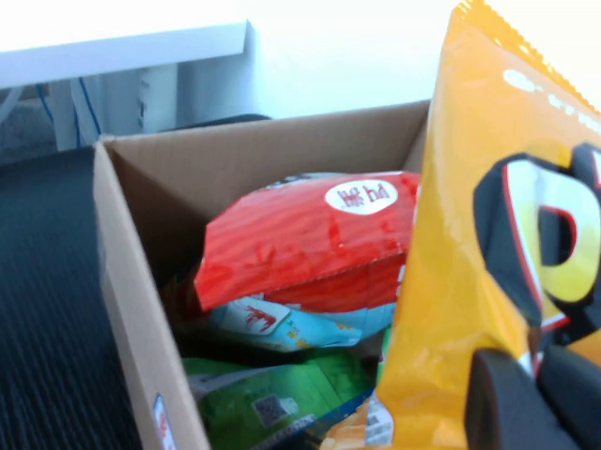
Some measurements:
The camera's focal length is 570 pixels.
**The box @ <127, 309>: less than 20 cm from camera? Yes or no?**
no

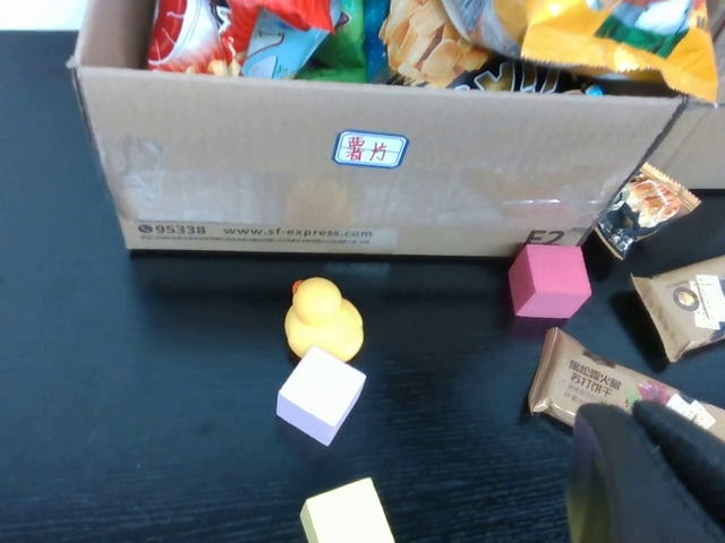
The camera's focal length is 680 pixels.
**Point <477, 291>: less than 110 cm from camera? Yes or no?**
yes

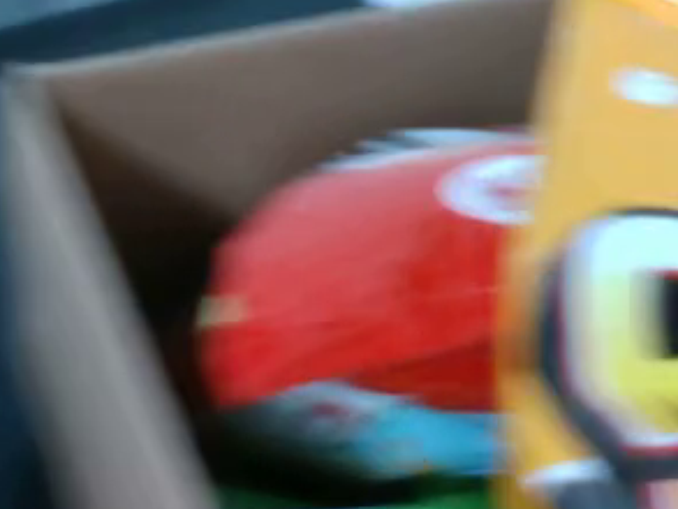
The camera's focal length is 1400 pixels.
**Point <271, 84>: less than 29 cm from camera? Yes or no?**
no

